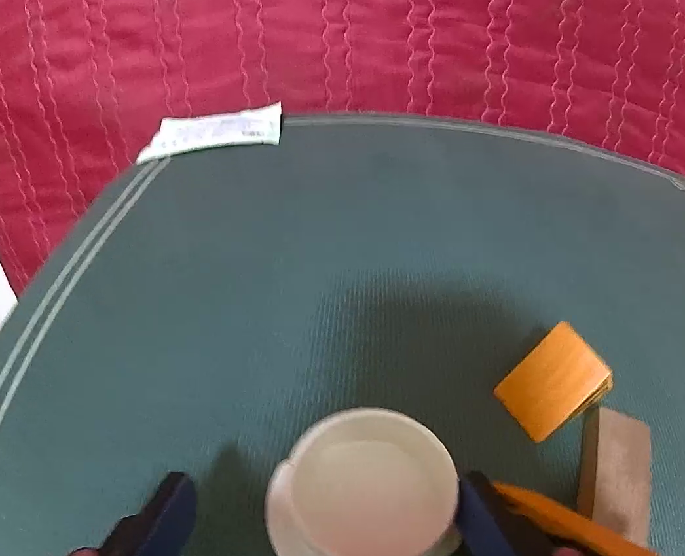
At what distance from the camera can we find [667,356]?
16.9 cm

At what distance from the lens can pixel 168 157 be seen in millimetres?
369

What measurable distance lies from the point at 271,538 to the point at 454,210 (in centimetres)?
23.2

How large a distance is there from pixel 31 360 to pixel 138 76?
1.384 feet

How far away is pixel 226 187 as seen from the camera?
0.299 meters

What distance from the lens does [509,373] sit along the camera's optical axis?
0.160 m

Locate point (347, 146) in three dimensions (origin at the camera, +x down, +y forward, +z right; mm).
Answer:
(-123, 363, 5)

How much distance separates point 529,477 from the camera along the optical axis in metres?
0.122

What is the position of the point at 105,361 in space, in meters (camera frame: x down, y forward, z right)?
(0.035, 0.164, -0.112)

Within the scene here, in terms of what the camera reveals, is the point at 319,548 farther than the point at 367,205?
No

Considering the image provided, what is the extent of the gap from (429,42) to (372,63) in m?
0.077

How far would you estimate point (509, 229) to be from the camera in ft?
0.837

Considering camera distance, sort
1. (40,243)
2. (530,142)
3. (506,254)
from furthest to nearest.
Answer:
(40,243)
(530,142)
(506,254)

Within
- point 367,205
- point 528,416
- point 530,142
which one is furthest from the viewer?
point 530,142

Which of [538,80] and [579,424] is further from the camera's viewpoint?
[538,80]

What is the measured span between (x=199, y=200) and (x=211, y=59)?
26.8 centimetres

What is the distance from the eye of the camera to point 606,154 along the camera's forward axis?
43.6cm

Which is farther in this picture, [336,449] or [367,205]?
[367,205]

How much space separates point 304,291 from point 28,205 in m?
0.607

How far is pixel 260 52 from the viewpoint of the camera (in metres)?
0.433

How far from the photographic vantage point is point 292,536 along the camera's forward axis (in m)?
0.094

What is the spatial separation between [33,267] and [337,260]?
0.667 m

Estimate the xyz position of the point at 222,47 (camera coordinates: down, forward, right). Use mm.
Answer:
(-294, 425, -140)
